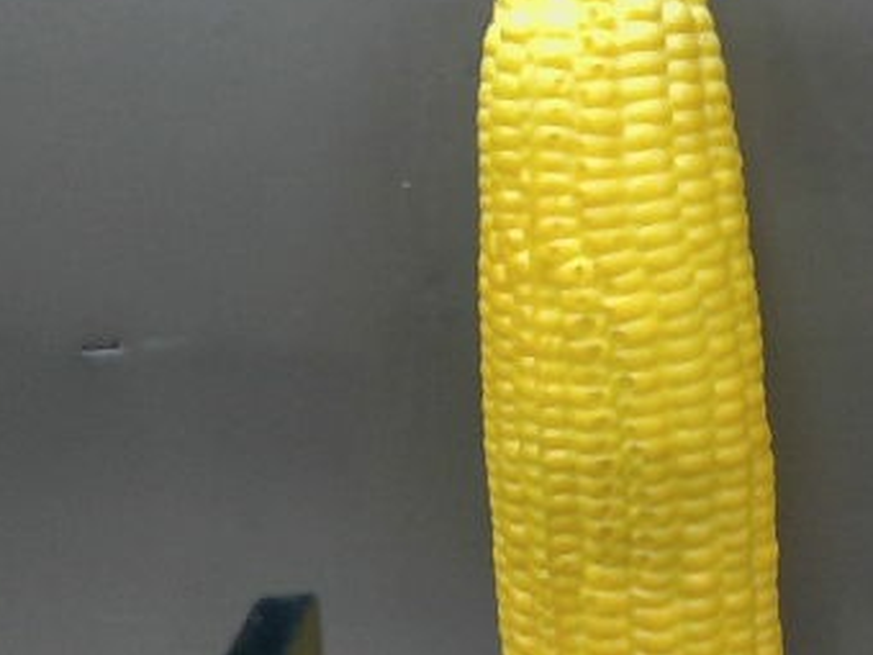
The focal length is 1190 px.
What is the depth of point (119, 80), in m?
0.23
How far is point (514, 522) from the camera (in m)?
0.20
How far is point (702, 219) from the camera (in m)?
0.19
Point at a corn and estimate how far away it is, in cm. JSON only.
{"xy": [630, 458], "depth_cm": 19.0}
